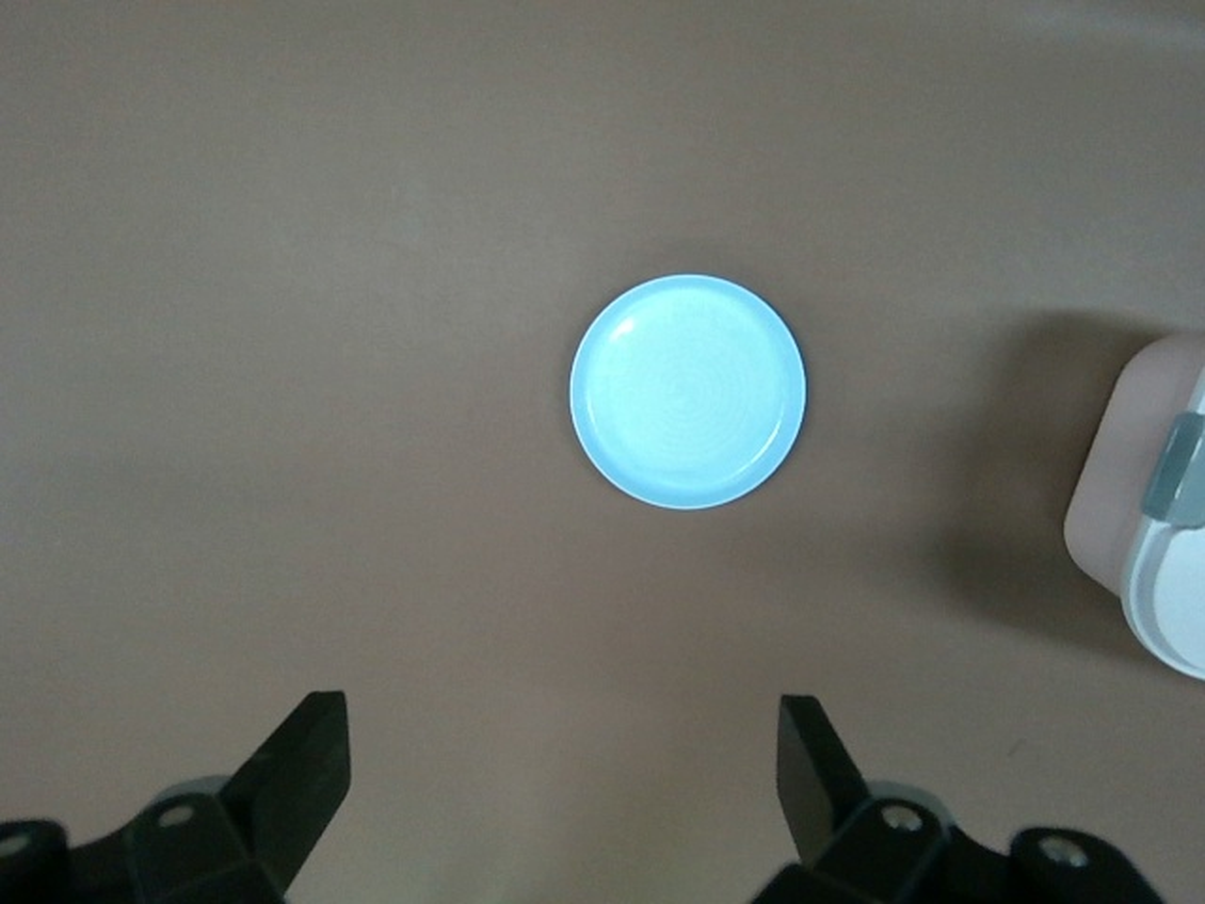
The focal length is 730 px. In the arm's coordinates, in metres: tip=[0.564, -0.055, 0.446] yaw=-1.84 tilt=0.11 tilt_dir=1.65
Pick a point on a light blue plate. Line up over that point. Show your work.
Light blue plate: pixel (688, 385)
Spot straight below the gripper: (651, 468)
Offset right in the image ≈ 0.030 m
Offset up in the image ≈ 0.067 m
Image right, in the arm's axes = (cos(yaw), sin(yaw)) = (cos(-1.84), sin(-1.84)) = (-0.266, -0.964)
Image up, in the arm's axes = (-sin(yaw), cos(yaw)) = (0.964, -0.266)
Move = offset right × image right + offset up × image up = 0.030 × (-0.266, -0.964) + 0.067 × (0.964, -0.266) = (0.057, -0.047) m
Target = tip + move = (0.564, -0.055) + (0.057, -0.047) = (0.621, -0.102) m
Length of the move = √(0.057² + (-0.047)²) = 0.074 m
Already lined up (within 0.02 m)? 0.074 ≥ 0.02, so no
